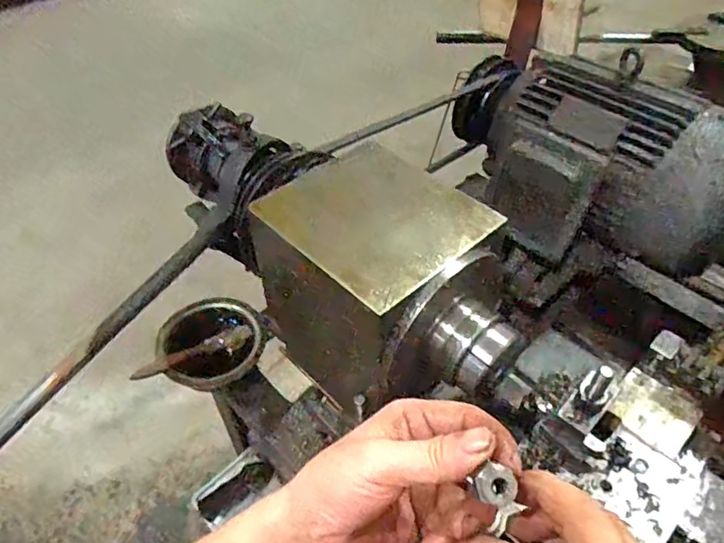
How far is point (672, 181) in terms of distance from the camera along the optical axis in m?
0.571

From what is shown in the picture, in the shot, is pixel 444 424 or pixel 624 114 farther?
pixel 624 114

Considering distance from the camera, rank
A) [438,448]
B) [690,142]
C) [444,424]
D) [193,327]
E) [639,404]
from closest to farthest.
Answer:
1. [438,448]
2. [444,424]
3. [639,404]
4. [690,142]
5. [193,327]

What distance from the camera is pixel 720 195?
552mm

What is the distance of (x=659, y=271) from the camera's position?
59.0 cm

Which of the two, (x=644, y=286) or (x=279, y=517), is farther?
(x=644, y=286)

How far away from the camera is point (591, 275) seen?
0.628 metres

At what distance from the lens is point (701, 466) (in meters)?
0.462

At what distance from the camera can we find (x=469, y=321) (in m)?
0.442

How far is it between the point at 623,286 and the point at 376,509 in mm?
470

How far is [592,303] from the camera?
629 mm

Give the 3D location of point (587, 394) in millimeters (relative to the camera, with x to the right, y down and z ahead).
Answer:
(166, 91, 395)

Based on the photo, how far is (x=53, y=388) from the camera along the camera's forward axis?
18.24 inches

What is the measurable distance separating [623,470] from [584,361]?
0.245 meters

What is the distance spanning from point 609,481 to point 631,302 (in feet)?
0.884

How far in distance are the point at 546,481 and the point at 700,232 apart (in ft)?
1.500

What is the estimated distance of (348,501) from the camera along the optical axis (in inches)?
9.93

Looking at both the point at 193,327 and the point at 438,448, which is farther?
the point at 193,327

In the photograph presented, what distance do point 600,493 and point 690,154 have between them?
0.376m

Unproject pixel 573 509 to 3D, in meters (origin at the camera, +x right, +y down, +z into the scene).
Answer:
(0.084, 0.095, 0.213)

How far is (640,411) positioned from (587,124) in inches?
12.70

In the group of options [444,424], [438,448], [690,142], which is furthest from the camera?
[690,142]

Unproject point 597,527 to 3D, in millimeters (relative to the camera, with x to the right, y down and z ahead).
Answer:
(91, 99, 208)
